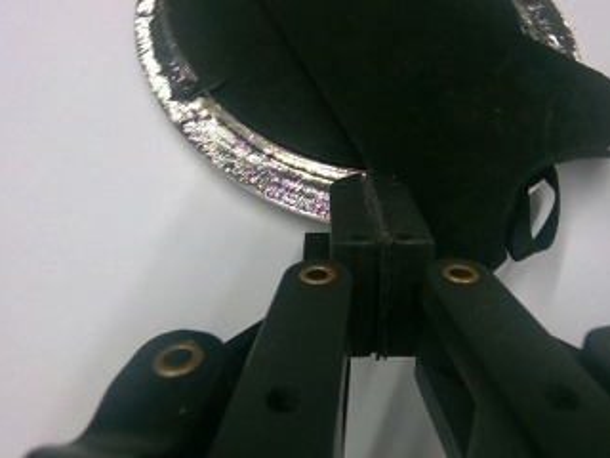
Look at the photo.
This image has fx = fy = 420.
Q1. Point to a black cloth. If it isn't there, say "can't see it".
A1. (469, 124)

